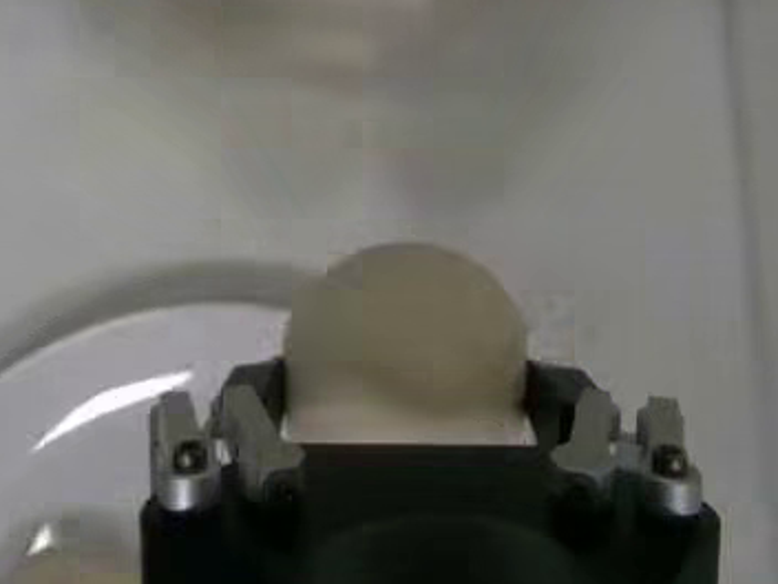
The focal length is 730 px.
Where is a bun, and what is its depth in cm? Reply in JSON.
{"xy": [403, 332], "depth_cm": 21.3}
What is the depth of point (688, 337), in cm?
45.4
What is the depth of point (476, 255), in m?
0.433
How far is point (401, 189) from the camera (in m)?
0.429
